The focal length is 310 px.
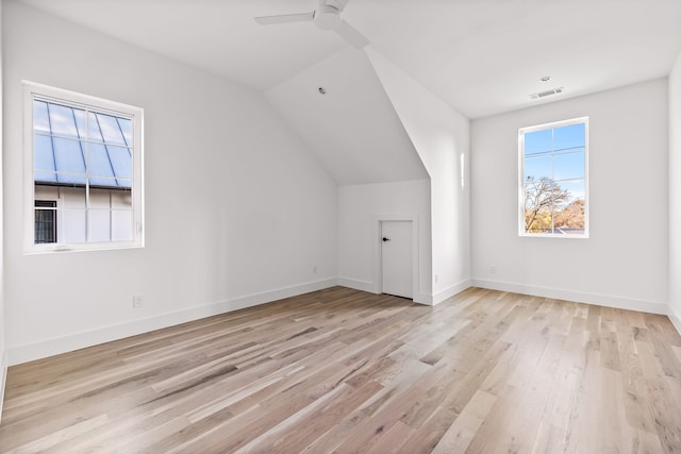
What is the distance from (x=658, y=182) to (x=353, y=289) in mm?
4223

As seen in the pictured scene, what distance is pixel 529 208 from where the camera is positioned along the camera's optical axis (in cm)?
492

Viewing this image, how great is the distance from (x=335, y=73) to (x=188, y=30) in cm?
151

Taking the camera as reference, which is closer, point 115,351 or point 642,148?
point 115,351

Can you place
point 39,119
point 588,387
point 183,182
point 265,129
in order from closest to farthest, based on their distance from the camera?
1. point 588,387
2. point 39,119
3. point 183,182
4. point 265,129

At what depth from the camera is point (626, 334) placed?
3.18m

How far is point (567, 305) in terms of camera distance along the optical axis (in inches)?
166

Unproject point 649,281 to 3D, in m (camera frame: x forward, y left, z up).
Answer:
(3.91, -3.88, -0.68)

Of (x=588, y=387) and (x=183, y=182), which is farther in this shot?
(x=183, y=182)

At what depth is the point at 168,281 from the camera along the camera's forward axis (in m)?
3.40

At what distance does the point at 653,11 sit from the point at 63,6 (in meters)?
4.89

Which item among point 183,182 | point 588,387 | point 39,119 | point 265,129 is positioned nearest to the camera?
point 588,387

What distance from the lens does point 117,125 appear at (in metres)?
3.16

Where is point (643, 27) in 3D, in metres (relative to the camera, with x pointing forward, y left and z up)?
(2.79, -2.71, 1.79)

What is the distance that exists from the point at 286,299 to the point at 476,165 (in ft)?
12.6

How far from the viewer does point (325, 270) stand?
17.3 ft

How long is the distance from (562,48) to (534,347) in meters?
2.95

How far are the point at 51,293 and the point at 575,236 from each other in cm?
611

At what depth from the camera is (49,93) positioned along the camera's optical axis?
8.96 feet

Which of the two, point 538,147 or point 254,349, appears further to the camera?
point 538,147

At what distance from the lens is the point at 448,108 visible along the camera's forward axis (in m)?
4.73

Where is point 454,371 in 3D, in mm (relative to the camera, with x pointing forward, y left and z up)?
(2436, -895, -1132)

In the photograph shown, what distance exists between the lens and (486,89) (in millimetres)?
4141
